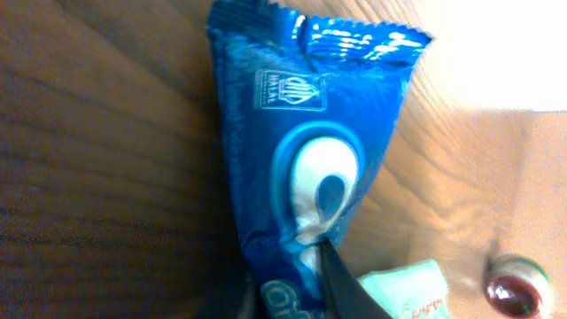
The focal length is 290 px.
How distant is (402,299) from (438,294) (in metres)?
0.04

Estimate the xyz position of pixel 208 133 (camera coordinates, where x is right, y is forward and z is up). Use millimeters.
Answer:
(-21, 84, 7)

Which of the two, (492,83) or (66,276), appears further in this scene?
(492,83)

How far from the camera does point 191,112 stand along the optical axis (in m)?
0.08

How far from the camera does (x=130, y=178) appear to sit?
70mm

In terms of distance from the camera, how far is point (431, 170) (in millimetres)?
217

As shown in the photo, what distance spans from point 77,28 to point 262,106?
42 mm

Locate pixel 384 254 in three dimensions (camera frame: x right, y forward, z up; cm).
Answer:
(6.3, 17.5, -5.9)

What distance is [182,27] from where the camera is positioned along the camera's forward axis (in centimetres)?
7.4

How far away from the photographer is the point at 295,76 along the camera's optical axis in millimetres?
71

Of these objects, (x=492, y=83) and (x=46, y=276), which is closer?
(x=46, y=276)

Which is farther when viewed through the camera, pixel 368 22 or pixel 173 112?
pixel 368 22

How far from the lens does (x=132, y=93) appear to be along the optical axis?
0.222 feet

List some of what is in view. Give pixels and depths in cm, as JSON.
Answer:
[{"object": "pale green packet", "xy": [407, 288], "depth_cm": 14.9}, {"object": "blue snack packet", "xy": [306, 151], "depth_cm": 7.1}]

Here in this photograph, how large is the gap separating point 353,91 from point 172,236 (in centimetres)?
6.3

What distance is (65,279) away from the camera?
0.06 meters

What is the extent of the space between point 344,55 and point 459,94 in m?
0.21

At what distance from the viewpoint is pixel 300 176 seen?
2.78 inches
